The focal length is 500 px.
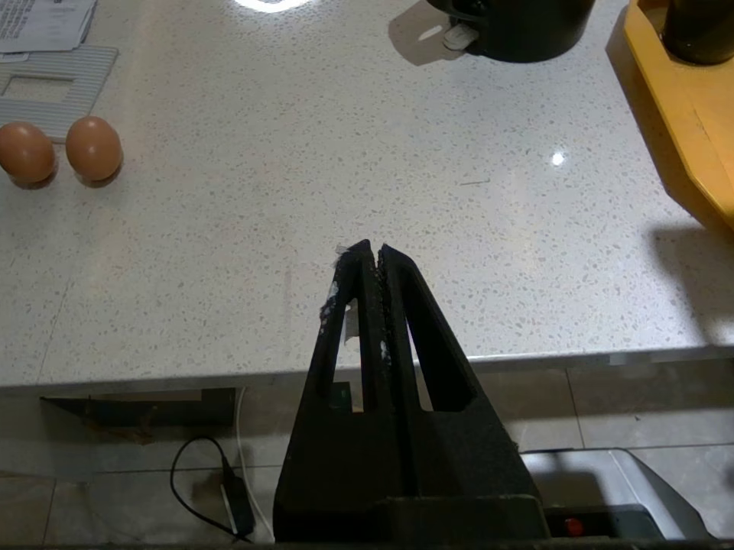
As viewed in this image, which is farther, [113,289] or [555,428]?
[555,428]

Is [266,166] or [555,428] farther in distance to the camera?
[555,428]

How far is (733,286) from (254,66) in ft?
1.495

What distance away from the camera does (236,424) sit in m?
1.172

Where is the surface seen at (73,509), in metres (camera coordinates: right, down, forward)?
(-0.696, 0.559, 1.109)

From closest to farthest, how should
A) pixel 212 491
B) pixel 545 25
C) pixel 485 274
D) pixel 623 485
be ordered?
pixel 485 274 → pixel 545 25 → pixel 623 485 → pixel 212 491

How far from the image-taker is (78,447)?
106.3cm

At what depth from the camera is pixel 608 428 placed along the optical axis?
3.681ft

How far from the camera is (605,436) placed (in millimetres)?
1114

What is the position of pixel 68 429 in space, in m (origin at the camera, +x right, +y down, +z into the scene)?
(-0.648, 0.336, 1.018)

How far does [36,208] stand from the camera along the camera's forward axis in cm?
42.4

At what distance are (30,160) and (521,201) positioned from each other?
425mm

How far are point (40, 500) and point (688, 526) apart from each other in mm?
1343

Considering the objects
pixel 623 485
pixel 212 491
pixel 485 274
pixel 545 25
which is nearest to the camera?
pixel 485 274

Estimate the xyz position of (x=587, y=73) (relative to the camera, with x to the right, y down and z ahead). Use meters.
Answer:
(0.206, -0.189, 0.480)

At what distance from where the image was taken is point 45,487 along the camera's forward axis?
113.2 centimetres

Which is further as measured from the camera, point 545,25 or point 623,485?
point 623,485

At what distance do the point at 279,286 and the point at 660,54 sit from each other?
388 mm

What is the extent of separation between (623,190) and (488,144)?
115mm

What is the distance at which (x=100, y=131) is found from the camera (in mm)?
415

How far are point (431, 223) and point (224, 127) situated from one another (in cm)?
21.7

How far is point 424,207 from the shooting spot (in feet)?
1.351

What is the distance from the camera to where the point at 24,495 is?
44.25 inches
